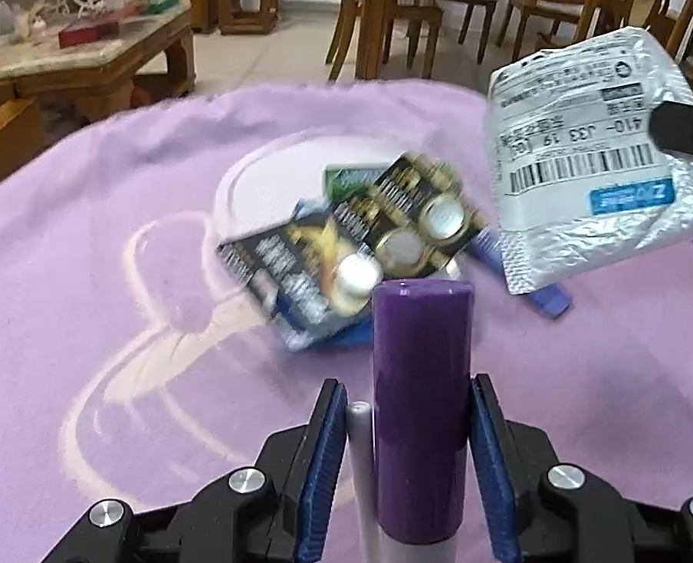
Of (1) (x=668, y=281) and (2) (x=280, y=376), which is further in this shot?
(1) (x=668, y=281)

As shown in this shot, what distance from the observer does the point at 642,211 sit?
138mm

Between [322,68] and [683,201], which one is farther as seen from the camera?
[322,68]

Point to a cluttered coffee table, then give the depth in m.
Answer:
(58,55), 1.317 m

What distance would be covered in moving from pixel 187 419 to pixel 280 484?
0.380 feet

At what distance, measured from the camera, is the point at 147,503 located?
0.15 metres

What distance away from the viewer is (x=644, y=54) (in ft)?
0.46

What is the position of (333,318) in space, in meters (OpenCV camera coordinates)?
(-0.005, 0.015, 0.191)

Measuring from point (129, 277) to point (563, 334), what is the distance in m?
0.22

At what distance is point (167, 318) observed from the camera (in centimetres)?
21.6

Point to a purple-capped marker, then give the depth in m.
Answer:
[420,400], 0.096 m

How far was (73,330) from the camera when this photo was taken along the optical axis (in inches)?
8.05

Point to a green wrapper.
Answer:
(353, 178)

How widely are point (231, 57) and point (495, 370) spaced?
275.9 cm

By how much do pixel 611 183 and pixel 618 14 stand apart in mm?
1782

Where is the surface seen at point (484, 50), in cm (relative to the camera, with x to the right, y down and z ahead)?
(90.9, -159.1, 287.8)

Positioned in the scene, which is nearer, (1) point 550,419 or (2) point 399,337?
(2) point 399,337

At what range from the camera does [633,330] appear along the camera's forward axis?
0.21 m

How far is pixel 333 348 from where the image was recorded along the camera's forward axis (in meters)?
0.20

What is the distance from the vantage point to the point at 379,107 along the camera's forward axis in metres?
0.36
